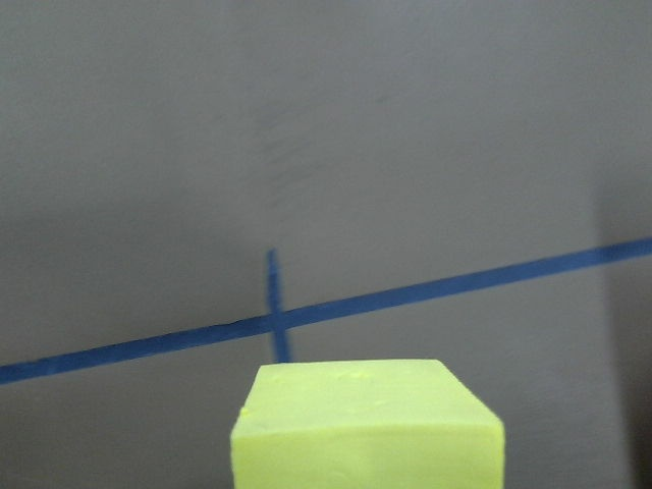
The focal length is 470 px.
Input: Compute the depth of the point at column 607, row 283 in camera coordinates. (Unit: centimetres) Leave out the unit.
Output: 28.9
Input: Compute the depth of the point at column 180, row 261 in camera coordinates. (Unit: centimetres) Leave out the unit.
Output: 27.2
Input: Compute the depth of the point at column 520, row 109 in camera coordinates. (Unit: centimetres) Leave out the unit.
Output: 28.7
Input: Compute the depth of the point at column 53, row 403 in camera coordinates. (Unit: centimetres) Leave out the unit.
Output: 26.7
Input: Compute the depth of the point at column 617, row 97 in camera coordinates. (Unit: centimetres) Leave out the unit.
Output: 29.2
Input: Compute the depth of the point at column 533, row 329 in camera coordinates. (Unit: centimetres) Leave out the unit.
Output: 28.6
